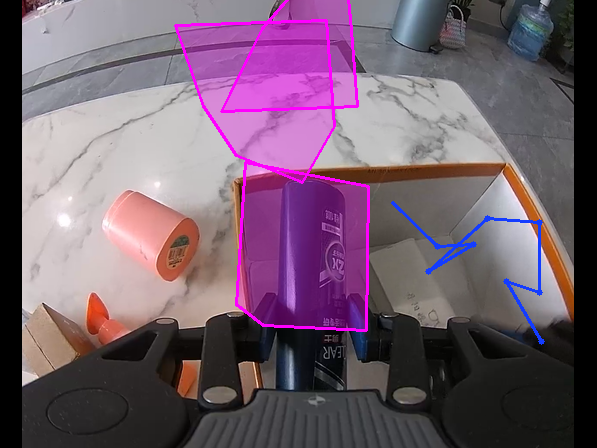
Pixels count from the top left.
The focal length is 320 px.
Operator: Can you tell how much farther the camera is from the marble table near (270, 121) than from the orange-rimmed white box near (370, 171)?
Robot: Something like 184 mm.
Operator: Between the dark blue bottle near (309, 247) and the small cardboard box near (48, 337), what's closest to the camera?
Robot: The dark blue bottle is closer.
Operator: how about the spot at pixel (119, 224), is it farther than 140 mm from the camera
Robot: Yes
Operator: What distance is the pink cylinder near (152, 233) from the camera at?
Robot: 235 mm, roughly.
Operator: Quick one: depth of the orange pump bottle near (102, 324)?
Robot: About 221 mm.
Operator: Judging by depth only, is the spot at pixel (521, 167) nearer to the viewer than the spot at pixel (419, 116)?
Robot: No
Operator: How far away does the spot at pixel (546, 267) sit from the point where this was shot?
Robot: The depth is 192 mm.
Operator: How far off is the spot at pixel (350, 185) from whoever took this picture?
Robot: Roughly 216 mm from the viewpoint.
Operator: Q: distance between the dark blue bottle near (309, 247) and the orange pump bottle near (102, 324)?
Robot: The distance is about 200 mm.
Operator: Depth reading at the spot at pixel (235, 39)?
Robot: Somewhere near 1294 mm.
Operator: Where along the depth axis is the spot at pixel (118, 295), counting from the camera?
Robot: It's roughly 259 mm from the lens.
